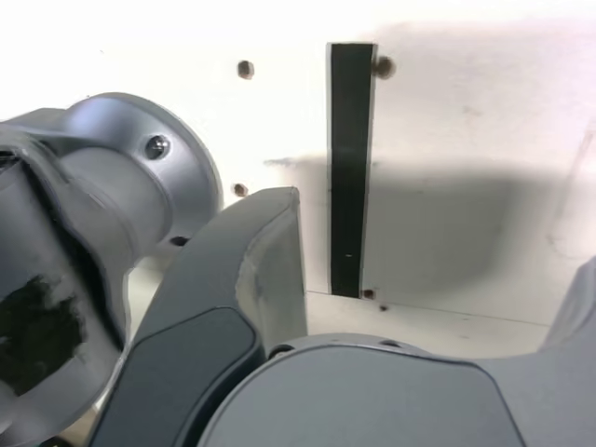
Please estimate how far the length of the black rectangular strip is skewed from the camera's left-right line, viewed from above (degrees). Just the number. 87
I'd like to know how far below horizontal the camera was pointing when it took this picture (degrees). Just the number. 54
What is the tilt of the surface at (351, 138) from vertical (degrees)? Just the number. 90
